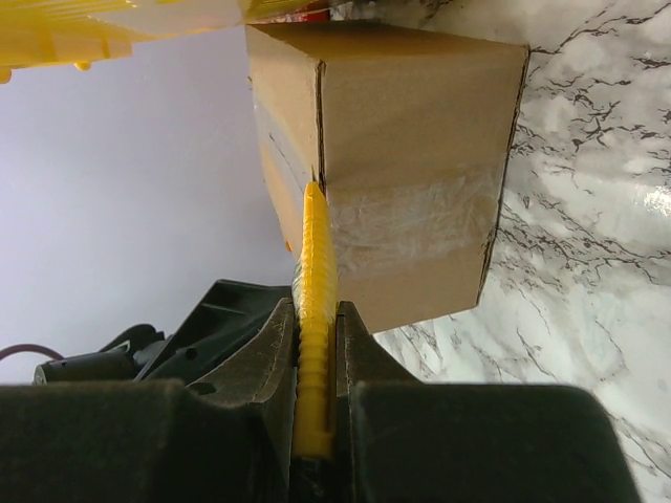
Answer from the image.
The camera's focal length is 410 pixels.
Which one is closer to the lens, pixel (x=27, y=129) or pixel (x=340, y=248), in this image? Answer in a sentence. Measured from the camera, the closer of pixel (x=27, y=129) and pixel (x=340, y=248) is pixel (x=340, y=248).
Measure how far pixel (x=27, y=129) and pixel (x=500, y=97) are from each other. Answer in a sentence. The distance of pixel (x=27, y=129) from pixel (x=500, y=97) is about 762 mm.
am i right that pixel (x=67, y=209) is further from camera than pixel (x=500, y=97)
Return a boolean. true
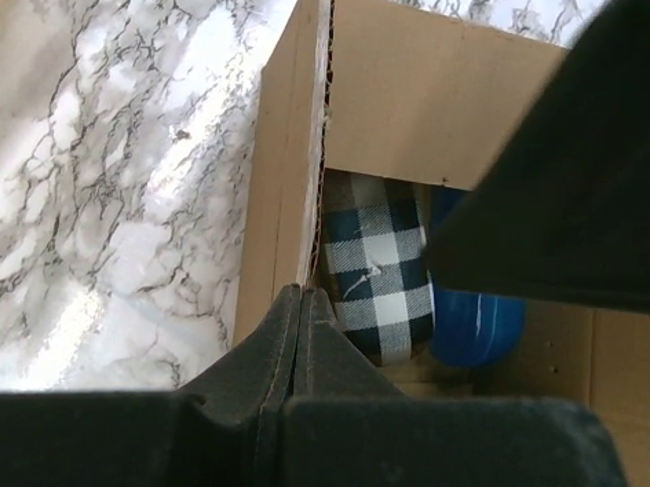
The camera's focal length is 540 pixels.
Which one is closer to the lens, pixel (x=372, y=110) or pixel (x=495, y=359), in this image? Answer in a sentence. Measured from the camera, the closer of pixel (x=372, y=110) and pixel (x=495, y=359) is pixel (x=372, y=110).
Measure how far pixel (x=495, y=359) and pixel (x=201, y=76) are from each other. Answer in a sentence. The distance of pixel (x=495, y=359) from pixel (x=201, y=76) is about 241 mm.
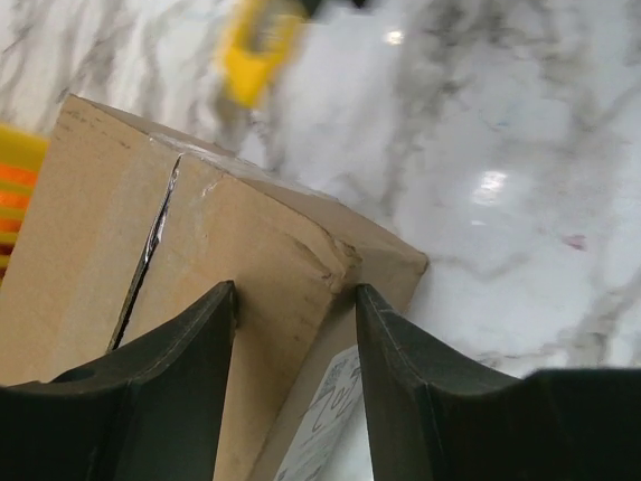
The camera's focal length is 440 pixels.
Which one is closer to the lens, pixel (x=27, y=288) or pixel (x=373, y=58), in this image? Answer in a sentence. Measured from the camera, the closer of pixel (x=27, y=288) and pixel (x=373, y=58) is pixel (x=27, y=288).
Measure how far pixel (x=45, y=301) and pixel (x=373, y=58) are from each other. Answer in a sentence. The distance of pixel (x=45, y=301) from pixel (x=373, y=58) is about 207 mm.
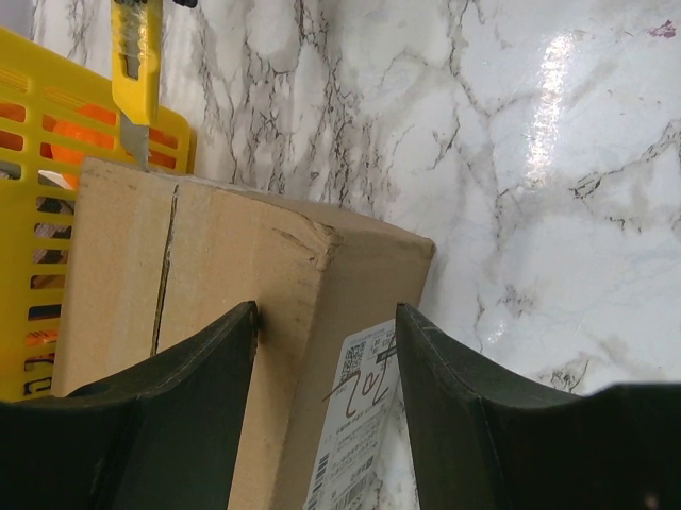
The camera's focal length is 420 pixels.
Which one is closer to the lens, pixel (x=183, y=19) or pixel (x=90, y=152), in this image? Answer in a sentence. Measured from the camera, the closer of pixel (x=183, y=19) and pixel (x=90, y=152) is pixel (x=90, y=152).
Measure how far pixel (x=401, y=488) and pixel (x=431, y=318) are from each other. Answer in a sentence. The distance of pixel (x=401, y=488) from pixel (x=431, y=318) is about 101 mm.
